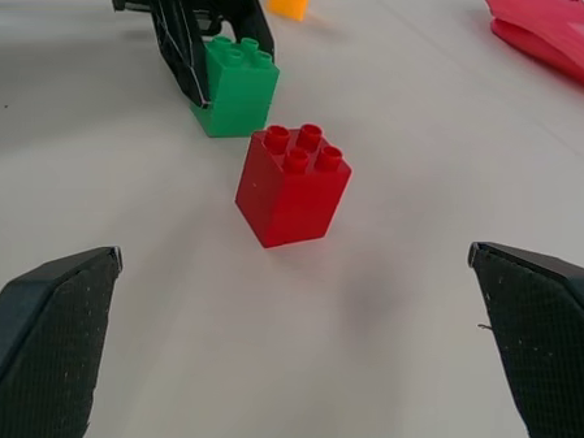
Q: From this vantage point, how far off is the green cube at pixel (243, 74)? Give it in cm.
A: 24.6
Q: Can you tell how far the red cube at pixel (295, 174) is from the camera? Give it in cm.
A: 19.1
Q: width of the red cube at pixel (295, 174)? Give it in cm.
A: 4.2
Q: Estimate the real-world distance between the green cube at pixel (243, 74) and the red cube at pixel (295, 174). Give it in cm.
A: 8.0
